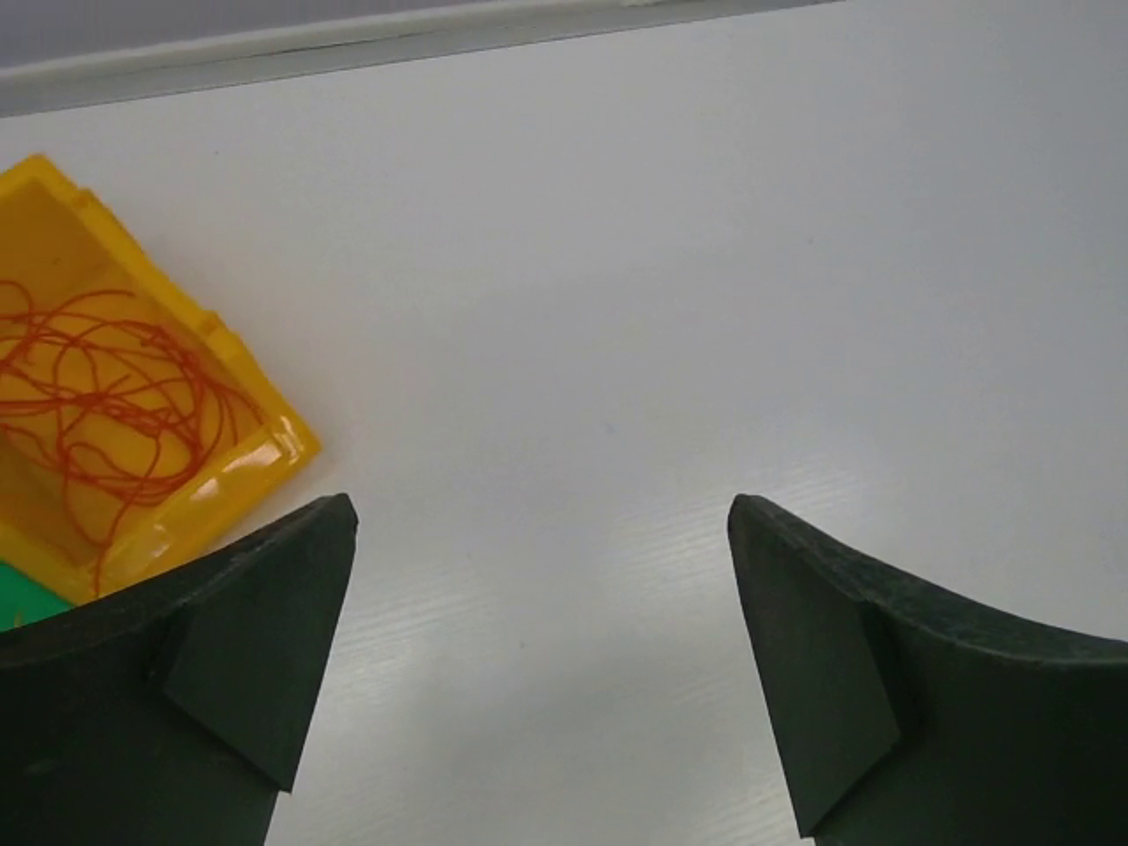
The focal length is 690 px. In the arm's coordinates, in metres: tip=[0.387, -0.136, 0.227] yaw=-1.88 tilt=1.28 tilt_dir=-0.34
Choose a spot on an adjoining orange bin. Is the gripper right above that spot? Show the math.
Adjoining orange bin: pixel (147, 432)
Spot straight below the gripper: (516, 624)
Error right in the image ≈ -0.192 m
Error up in the image ≈ 0.092 m
Image right, in the arm's axes = (cos(yaw), sin(yaw)) = (cos(-1.88), sin(-1.88)) = (-0.304, -0.953)
Image up, in the arm's axes = (-sin(yaw), cos(yaw)) = (0.953, -0.304)
Move = error right × image right + error up × image up = -0.192 × (-0.304, -0.953) + 0.092 × (0.953, -0.304) = (0.146, 0.155) m
Target = tip + move = (0.387, -0.136) + (0.146, 0.155) = (0.533, 0.019) m
Length of the move = √(0.146² + 0.155²) = 0.213 m
Lined up (within 0.02 m)? 0.213 ≥ 0.02, so no
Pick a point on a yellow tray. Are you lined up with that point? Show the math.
Yellow tray: pixel (64, 247)
Spot straight below the gripper: (516, 624)
Error right in the image ≈ -0.234 m
Error up in the image ≈ 0.177 m
Image right, in the arm's axes = (cos(yaw), sin(yaw)) = (cos(-1.88), sin(-1.88)) = (-0.304, -0.953)
Image up, in the arm's axes = (-sin(yaw), cos(yaw)) = (0.953, -0.304)
Move = error right × image right + error up × image up = -0.234 × (-0.304, -0.953) + 0.177 × (0.953, -0.304) = (0.240, 0.169) m
Target = tip + move = (0.387, -0.136) + (0.240, 0.169) = (0.627, 0.033) m
Length of the move = √(0.240² + 0.169²) = 0.294 m
Lined up (within 0.02 m)? 0.294 ≥ 0.02, so no
